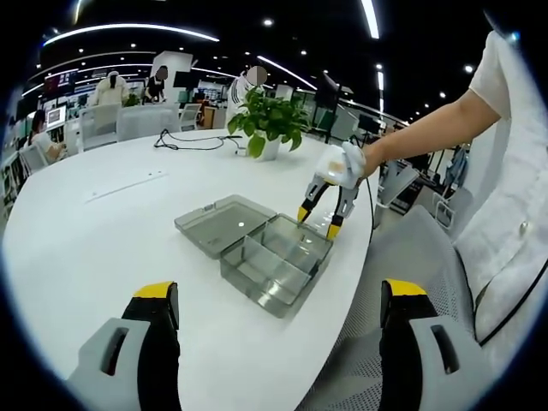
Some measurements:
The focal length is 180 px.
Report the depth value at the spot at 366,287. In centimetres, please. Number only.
27.7
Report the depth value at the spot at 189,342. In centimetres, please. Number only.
14.1
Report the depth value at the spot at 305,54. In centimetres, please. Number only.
340.8
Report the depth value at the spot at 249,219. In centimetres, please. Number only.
33.4
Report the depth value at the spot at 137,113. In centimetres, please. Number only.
76.0
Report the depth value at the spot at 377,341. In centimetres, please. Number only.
15.8
